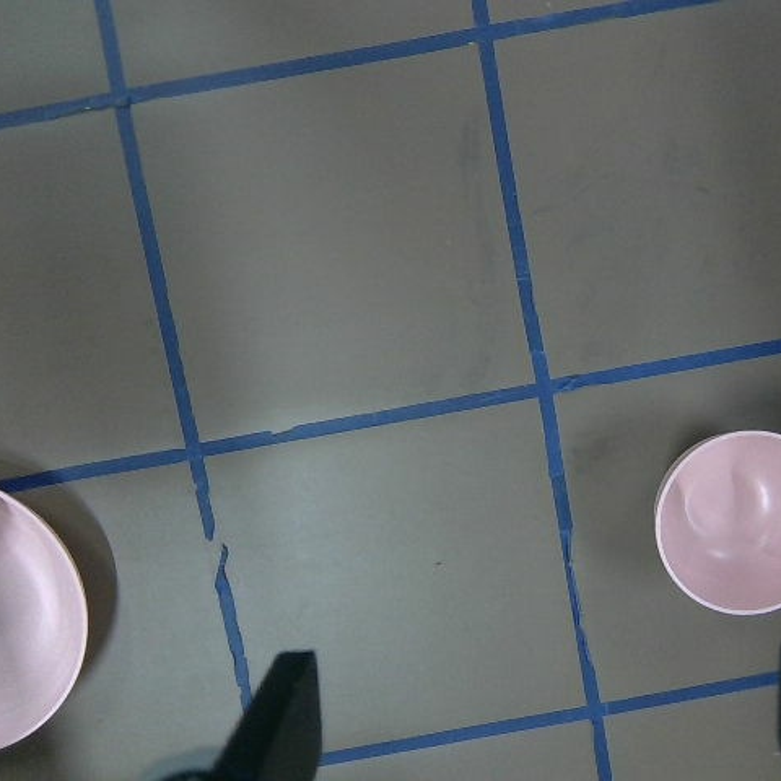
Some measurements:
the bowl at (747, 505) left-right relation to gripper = right
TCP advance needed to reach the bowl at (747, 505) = 36.9 cm
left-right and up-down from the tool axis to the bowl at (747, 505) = right by 16.7 cm, down by 6.0 cm
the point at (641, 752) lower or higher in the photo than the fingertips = lower
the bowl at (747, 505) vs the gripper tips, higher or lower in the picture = higher
